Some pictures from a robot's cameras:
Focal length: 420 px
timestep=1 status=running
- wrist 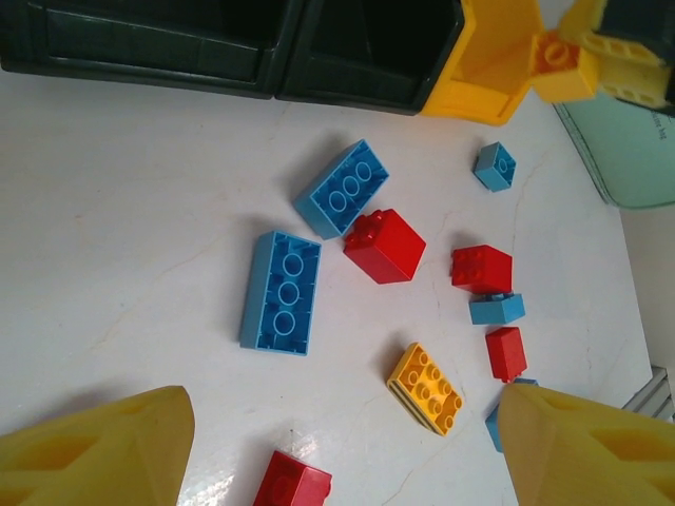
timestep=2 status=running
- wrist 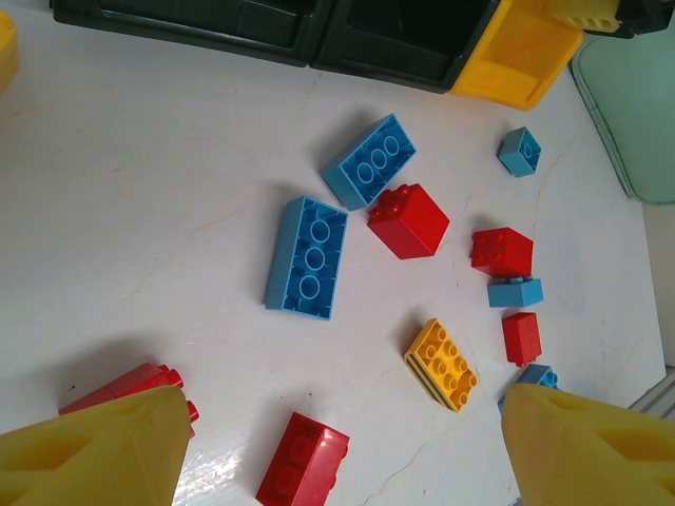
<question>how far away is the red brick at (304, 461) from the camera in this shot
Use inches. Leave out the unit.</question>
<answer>8.2</answer>
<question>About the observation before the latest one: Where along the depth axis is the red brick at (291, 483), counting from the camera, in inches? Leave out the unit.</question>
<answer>8.2</answer>
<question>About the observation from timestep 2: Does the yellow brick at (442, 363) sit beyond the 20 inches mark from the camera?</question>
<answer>no</answer>
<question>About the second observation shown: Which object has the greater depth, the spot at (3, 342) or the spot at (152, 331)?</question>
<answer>spot at (152, 331)</answer>
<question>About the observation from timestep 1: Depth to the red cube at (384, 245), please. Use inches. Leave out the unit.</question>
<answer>10.2</answer>
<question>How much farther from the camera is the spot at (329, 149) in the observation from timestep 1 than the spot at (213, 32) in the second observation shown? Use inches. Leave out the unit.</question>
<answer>3.5</answer>
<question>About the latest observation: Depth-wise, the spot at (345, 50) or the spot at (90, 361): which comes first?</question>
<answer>spot at (90, 361)</answer>
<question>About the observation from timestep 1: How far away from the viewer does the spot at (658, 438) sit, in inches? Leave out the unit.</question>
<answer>2.6</answer>
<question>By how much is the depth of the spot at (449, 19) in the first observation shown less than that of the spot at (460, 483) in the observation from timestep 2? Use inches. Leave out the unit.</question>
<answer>1.9</answer>
